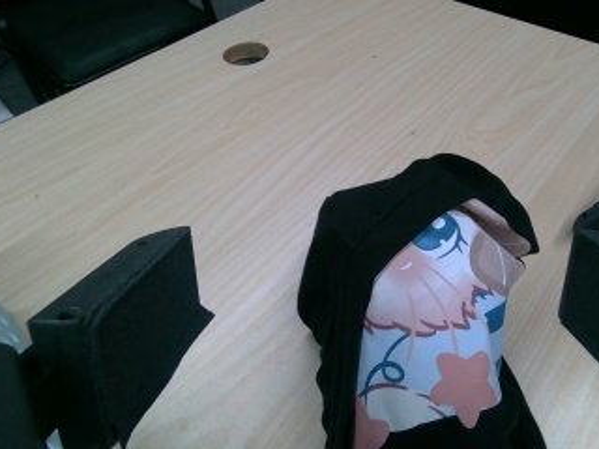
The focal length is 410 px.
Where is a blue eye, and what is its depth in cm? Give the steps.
Location: (438, 238)
Opposite edges: (428, 226), (452, 250)
Apparent size = √((452 − 428)² + (250 − 226)²) = 34 px
Physical size ≈ 1.4 cm
Depth = focal length × physical size / apparent size = 410 × 1.4 / 34 = 16.9 cm
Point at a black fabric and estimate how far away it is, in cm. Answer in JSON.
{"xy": [373, 217], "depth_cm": 17.6}
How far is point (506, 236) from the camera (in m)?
0.180
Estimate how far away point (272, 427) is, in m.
0.203
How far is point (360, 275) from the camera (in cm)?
16.6
